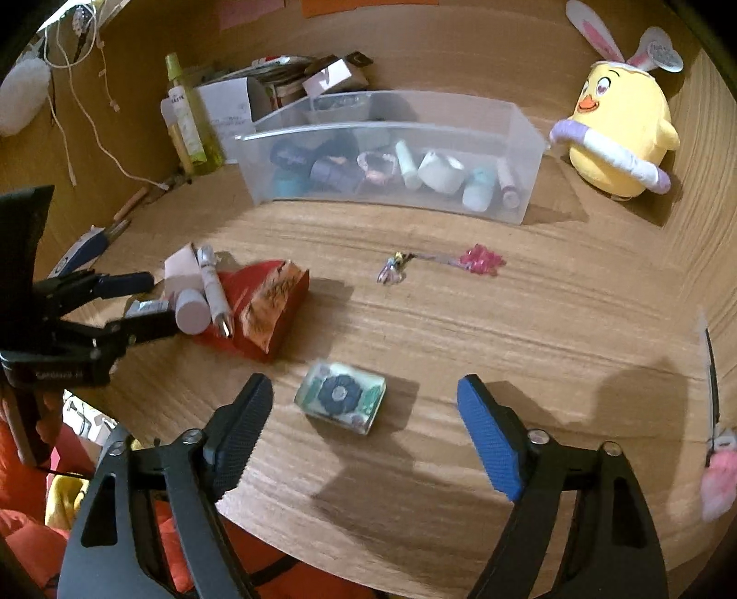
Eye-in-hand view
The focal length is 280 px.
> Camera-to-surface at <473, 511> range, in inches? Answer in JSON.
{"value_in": 3.5}
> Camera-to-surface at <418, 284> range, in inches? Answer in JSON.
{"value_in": 6.8}
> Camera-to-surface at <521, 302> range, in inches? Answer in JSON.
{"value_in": 6.1}
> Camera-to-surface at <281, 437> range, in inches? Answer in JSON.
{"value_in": 4.8}
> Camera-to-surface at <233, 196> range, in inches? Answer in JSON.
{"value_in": 11.4}
